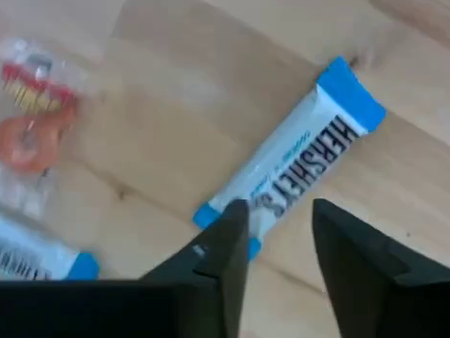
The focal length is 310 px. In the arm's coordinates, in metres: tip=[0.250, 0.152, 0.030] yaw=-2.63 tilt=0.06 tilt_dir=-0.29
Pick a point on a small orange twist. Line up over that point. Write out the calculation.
Small orange twist: at (26, 136)
Going straight down, the gripper lands at: (285, 179)
Error right in the image ≈ -0.116 m
Error up in the image ≈ 0.019 m
Image right, in the arm's axes = (cos(yaw), sin(yaw)) = (cos(-2.63), sin(-2.63)) = (-0.872, -0.490)
Image up, in the arm's axes = (-sin(yaw), cos(yaw)) = (0.490, -0.872)
Move = error right × image right + error up × image up = -0.116 × (-0.872, -0.490) + 0.019 × (0.490, -0.872) = (0.110, 0.040) m
Goal = tip + move = (0.250, 0.152) + (0.110, 0.040) = (0.360, 0.192) m
Length of the move = √(0.110² + 0.040²) = 0.117 m
Already lined up (within 0.02 m)? 0.117 ≥ 0.02, so no
